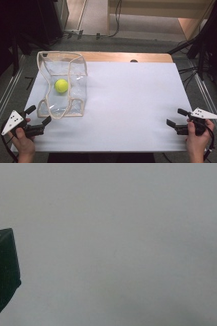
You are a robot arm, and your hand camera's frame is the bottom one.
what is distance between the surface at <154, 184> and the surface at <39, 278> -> 13.9 centimetres
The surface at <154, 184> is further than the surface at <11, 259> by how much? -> 13.2 centimetres
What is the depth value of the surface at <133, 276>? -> 15.4 centimetres
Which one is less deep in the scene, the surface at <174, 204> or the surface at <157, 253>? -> the surface at <157, 253>
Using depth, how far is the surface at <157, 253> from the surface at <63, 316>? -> 7.9 centimetres
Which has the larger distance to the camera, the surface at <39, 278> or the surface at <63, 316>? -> the surface at <39, 278>
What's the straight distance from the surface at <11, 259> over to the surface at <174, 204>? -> 14.9 centimetres
